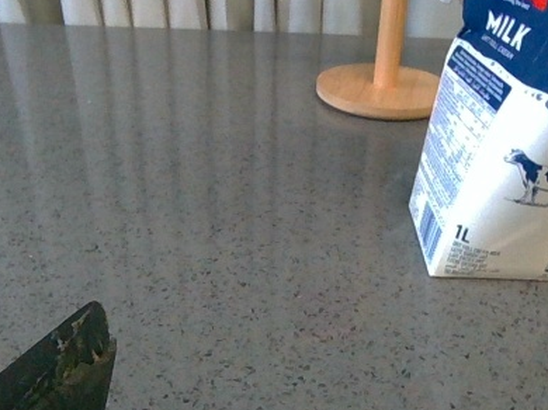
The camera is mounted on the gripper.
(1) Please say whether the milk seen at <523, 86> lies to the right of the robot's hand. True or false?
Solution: true
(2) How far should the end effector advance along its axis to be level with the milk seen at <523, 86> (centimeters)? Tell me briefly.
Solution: About 15.1 cm.
